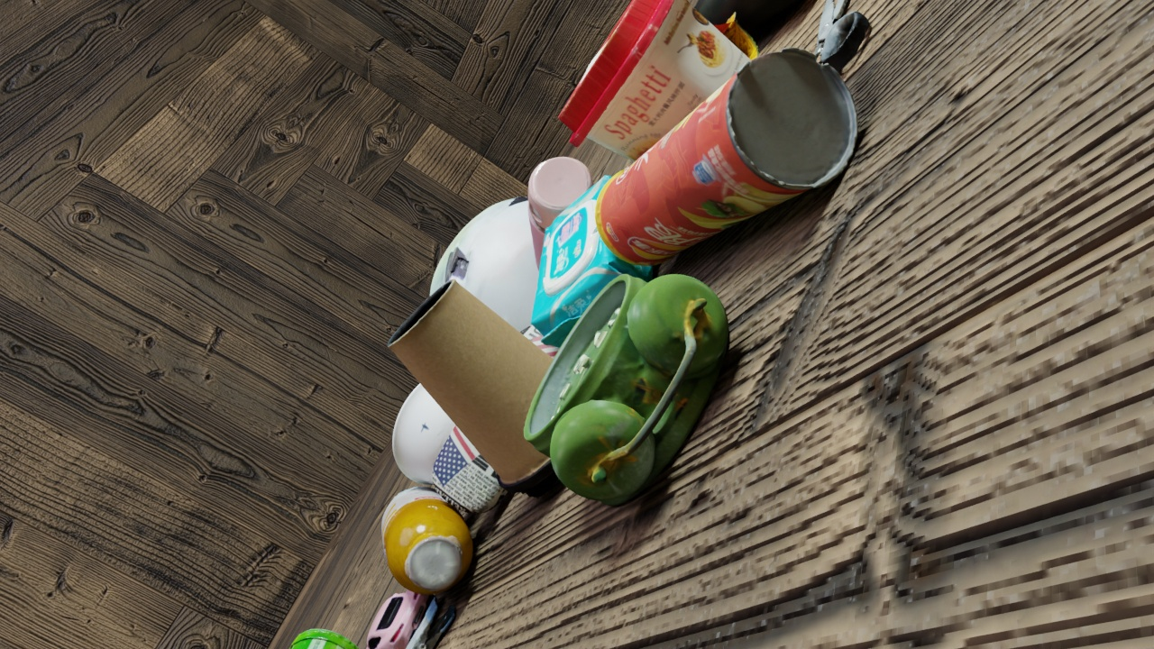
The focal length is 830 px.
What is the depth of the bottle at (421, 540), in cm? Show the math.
Opposite edges: (426, 487), (426, 594)
Actual size across the view ≈ 8.5 cm
Apparent size = 594 - 487 = 107 px
Depth = focal length * actual size / apparent size = 830 * 8.5 / 107 = 65.9 cm
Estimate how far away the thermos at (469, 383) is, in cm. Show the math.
Opposite edges: (418, 308), (549, 462)
Actual size across the view ≈ 13.3 cm
Apparent size = sqrt((549 - 418)^2 + (462 - 308)^2) = 202 px
Depth = focal length * actual size / apparent size = 830 * 13.3 / 202 = 54.6 cm
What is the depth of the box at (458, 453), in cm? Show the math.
Opposite edges: (556, 348), (447, 498)
Actual size across the view ≈ 14.8 cm
Apparent size = sqrt((556 - 447)^2 + (498 - 348)^2) = 185 px
Depth = focal length * actual size / apparent size = 830 * 14.8 / 185 = 66.4 cm
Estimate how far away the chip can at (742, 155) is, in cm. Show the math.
Opposite edges: (595, 218), (852, 97)
Actual size across the view ≈ 16.7 cm
Apparent size = sqrt((852 - 595)^2 + (218 - 97)^2) = 284 px
Depth = focal length * actual size / apparent size = 830 * 16.7 / 284 = 48.8 cm
